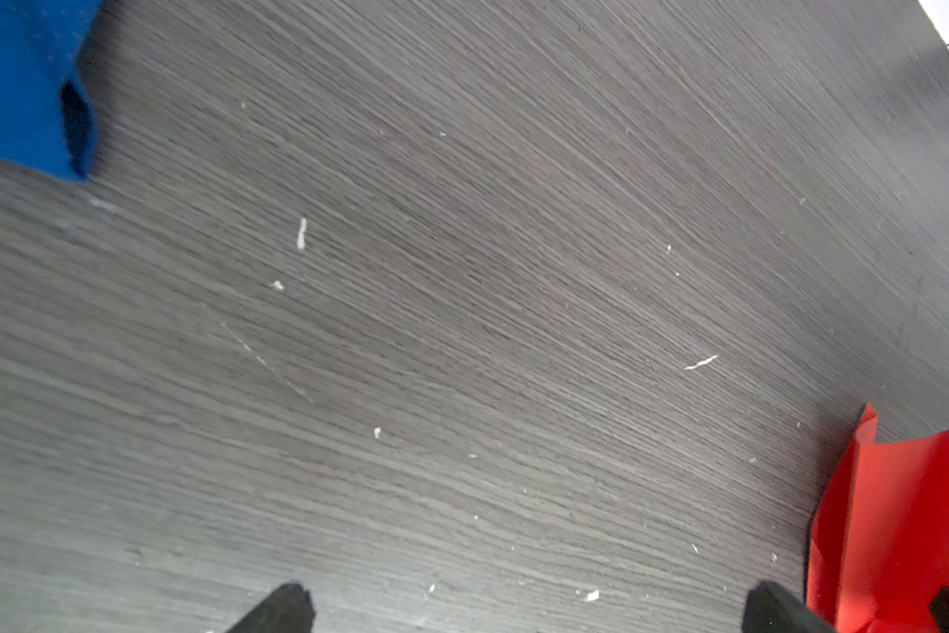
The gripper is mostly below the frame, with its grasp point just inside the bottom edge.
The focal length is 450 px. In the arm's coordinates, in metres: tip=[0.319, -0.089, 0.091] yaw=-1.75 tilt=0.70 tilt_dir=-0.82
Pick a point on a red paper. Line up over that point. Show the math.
Red paper: pixel (888, 532)
Going straight down, the gripper lands at: (419, 518)
Offset right in the image ~ 0.257 m
Offset up in the image ~ -0.031 m
Image right, in the arm's axes = (cos(yaw), sin(yaw)) = (cos(-1.75), sin(-1.75)) = (-0.178, -0.984)
Image up, in the arm's axes = (-sin(yaw), cos(yaw)) = (0.984, -0.178)
Move = offset right * image right + offset up * image up = 0.257 * (-0.178, -0.984) + (-0.031) * (0.984, -0.178) = (-0.076, -0.247) m
Goal = tip + move = (0.319, -0.089) + (-0.076, -0.247) = (0.243, -0.336) m
Distance to move = sqrt((-0.076)**2 + (-0.247)**2) = 0.258 m
Lined up before the move (within 0.02 m)? 0.258 >= 0.02, so no
